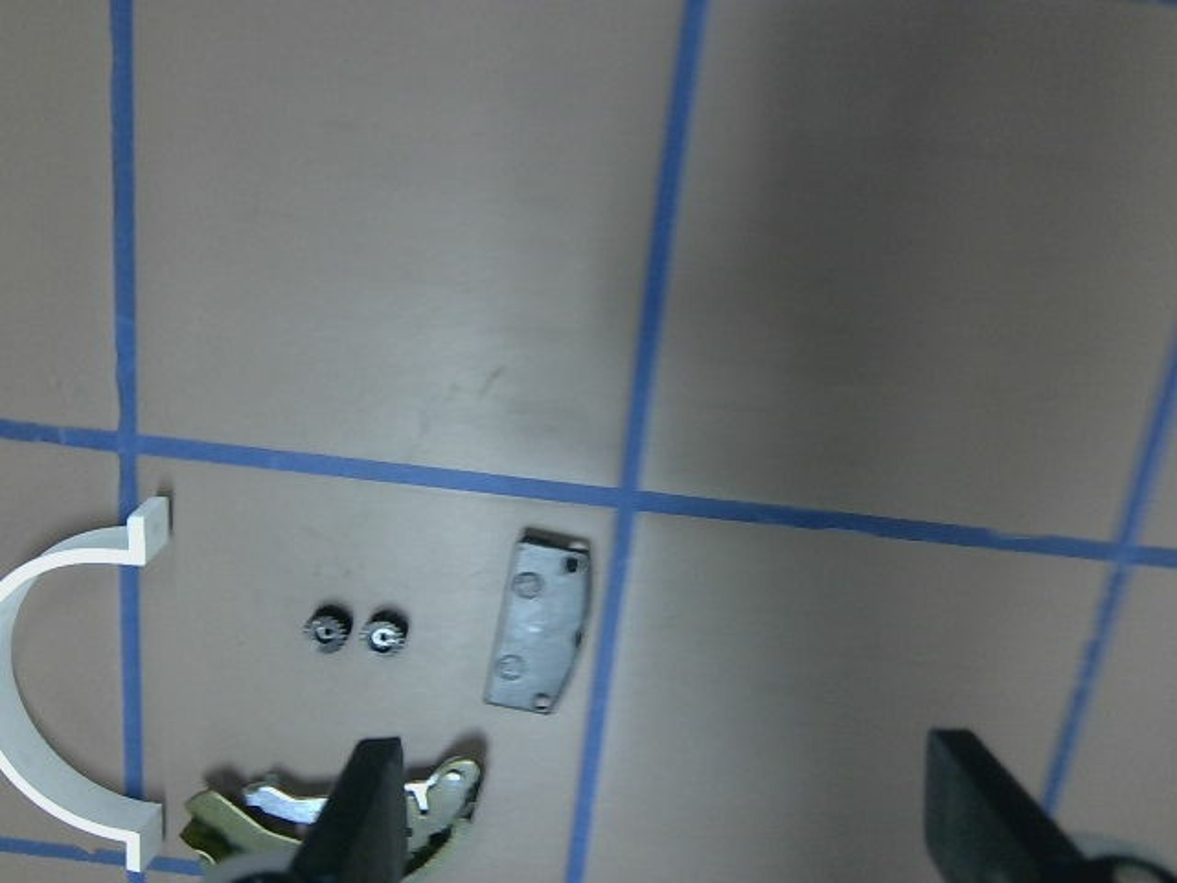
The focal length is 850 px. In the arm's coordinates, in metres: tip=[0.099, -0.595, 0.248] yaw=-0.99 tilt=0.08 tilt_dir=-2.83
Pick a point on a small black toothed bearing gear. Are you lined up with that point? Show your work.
Small black toothed bearing gear: pixel (328, 626)
Going straight down, the gripper lands at: (634, 464)
Gap right in the picture ~ -0.153 m
Gap up in the picture ~ -0.079 m
Picture right, in the arm's axes = (cos(yaw), sin(yaw)) = (cos(-0.99), sin(-0.99)) = (0.549, -0.836)
Picture up, in the arm's axes = (-sin(yaw), cos(yaw)) = (0.836, 0.549)
Move = gap right * picture right + gap up * picture up = -0.153 * (0.549, -0.836) + (-0.079) * (0.836, 0.549) = (-0.150, 0.085) m
Goal = tip + move = (0.099, -0.595) + (-0.150, 0.085) = (-0.051, -0.510) m
Distance to move = sqrt((-0.150)**2 + 0.085**2) = 0.172 m
Lined up (within 0.02 m)? 0.172 >= 0.02, so no
